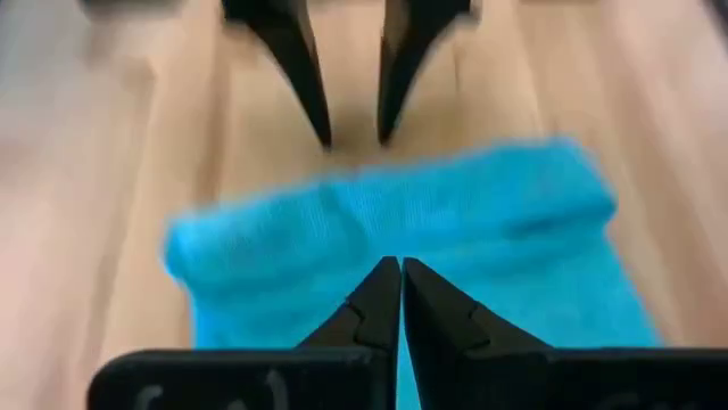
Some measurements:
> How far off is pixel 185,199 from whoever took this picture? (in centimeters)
about 17.4 centimeters
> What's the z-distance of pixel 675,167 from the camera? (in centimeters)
about 19.6 centimeters
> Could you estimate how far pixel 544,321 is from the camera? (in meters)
about 0.164 meters
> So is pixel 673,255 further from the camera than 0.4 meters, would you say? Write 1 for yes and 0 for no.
0
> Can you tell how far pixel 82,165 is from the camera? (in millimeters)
about 176 millimeters
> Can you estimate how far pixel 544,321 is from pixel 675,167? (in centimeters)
about 11.8 centimeters
